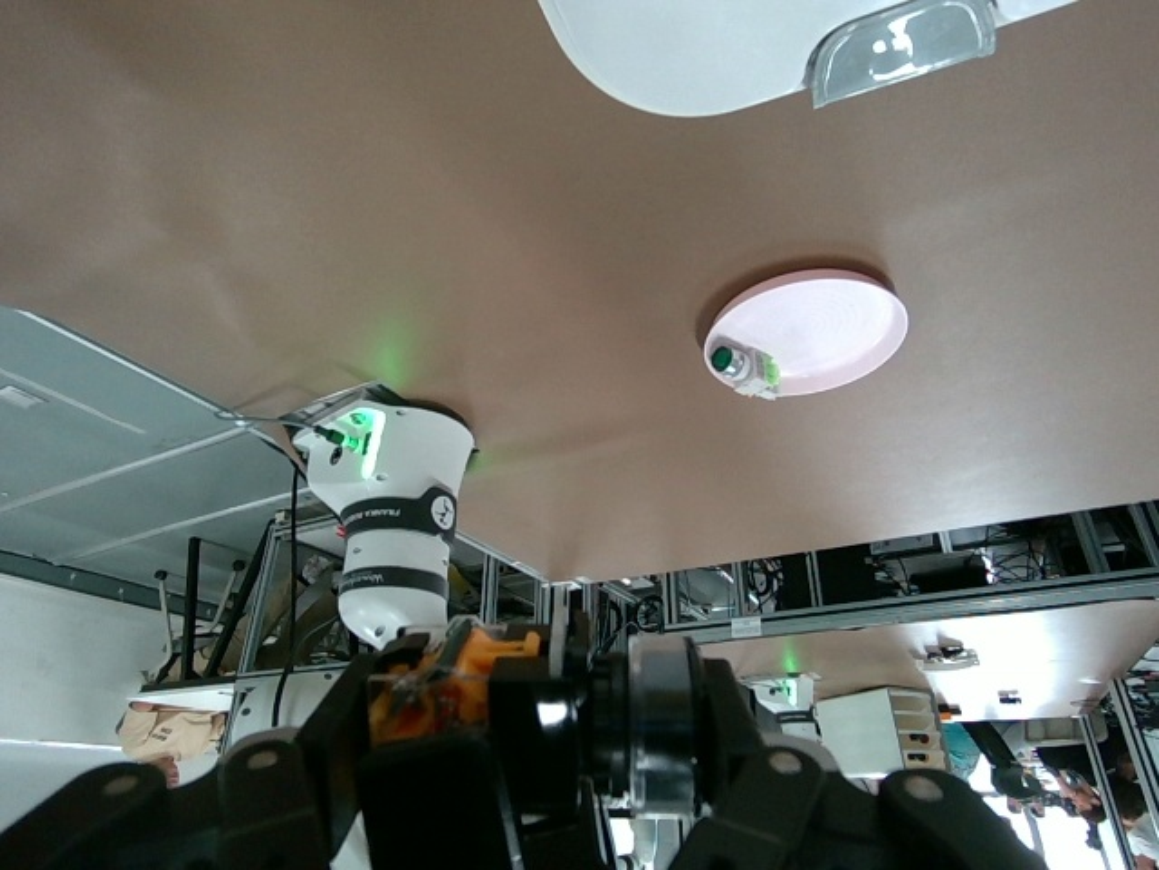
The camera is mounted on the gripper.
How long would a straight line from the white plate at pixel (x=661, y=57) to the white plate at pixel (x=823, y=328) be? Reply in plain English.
They're about 430 mm apart.
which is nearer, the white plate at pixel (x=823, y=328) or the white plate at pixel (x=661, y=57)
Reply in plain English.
It looks like the white plate at pixel (x=661, y=57) is nearer.
